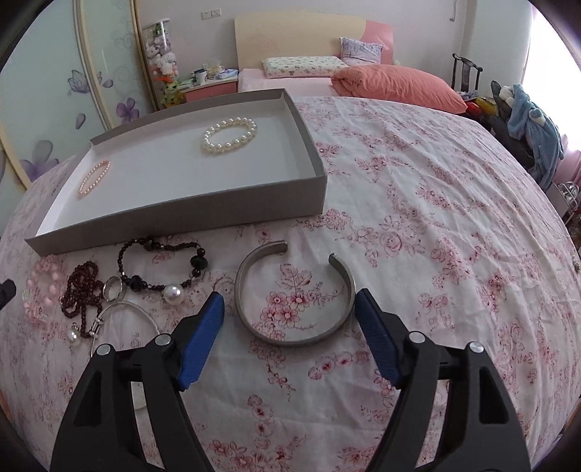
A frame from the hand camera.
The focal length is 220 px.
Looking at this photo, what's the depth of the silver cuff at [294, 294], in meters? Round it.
Roughly 0.12 m from the viewpoint.

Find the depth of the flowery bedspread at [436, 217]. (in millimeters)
I'd say 157 mm.

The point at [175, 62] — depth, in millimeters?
1325 mm from the camera.

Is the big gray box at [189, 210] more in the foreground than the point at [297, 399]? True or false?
False.

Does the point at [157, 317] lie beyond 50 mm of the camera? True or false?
True.

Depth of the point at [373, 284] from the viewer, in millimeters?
About 127 mm from the camera.

